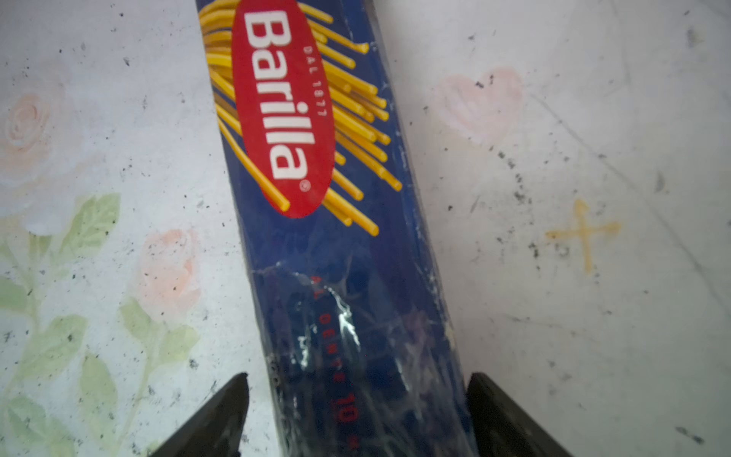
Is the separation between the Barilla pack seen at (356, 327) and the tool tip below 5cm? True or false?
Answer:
true
